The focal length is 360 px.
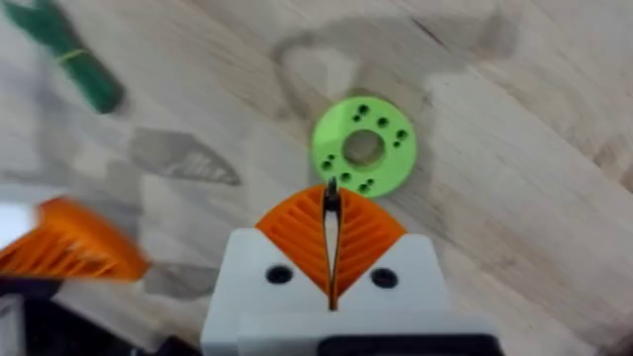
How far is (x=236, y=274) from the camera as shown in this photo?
0.378 ft

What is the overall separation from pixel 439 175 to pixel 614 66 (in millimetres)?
160

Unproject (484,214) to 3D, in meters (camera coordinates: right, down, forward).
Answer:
(0.153, 0.039, 0.339)

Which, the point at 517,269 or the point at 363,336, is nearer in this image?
the point at 363,336

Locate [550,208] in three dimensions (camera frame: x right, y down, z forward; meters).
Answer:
(0.212, 0.033, 0.334)

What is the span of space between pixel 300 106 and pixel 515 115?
0.184 meters

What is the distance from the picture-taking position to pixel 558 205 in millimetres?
333

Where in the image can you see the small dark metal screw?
(331, 191)

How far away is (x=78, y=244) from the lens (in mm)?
178

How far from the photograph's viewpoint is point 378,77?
0.301 m

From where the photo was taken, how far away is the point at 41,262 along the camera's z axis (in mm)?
178

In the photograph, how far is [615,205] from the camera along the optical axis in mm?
330

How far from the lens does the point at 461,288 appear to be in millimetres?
368

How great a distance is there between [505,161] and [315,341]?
29.0cm

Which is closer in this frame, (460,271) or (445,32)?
(445,32)

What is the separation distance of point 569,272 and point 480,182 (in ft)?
0.449

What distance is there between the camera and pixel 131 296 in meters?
0.391

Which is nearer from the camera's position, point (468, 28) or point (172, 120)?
point (468, 28)
